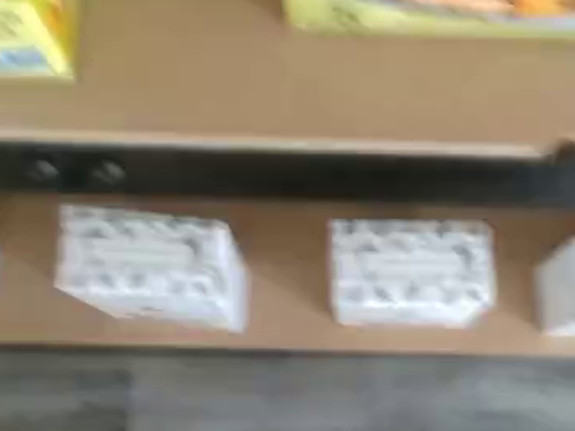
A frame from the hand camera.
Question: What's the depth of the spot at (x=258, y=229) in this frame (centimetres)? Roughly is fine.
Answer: It's 92cm away.

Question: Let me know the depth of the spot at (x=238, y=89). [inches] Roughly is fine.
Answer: The spot at (x=238, y=89) sits about 12in away.

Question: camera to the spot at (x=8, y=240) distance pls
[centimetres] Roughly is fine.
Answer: Close to 93cm.

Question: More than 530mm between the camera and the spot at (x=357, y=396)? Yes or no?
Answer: Yes

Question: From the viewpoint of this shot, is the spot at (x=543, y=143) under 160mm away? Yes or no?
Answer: No

